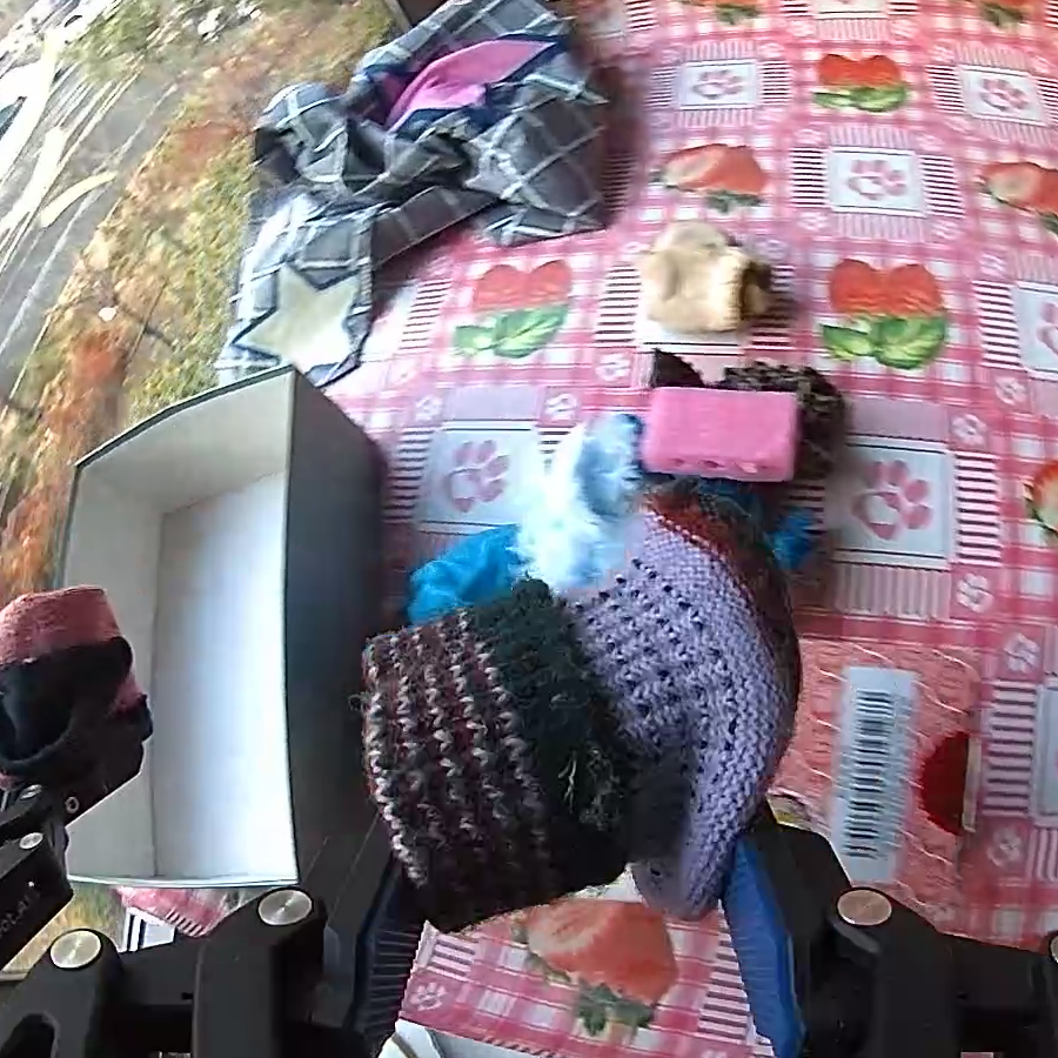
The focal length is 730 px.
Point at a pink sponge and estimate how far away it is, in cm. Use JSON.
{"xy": [721, 434], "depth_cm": 32.6}
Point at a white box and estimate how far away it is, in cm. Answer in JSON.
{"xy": [225, 524], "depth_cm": 48.3}
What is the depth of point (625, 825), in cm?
9.3
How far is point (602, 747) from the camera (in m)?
0.09
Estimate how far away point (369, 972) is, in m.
0.07
